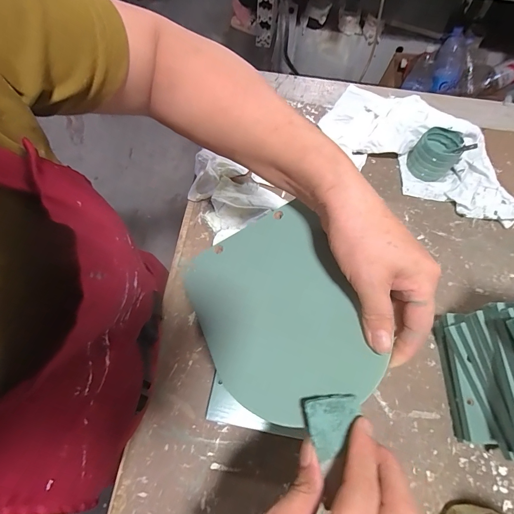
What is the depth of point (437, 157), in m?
0.512
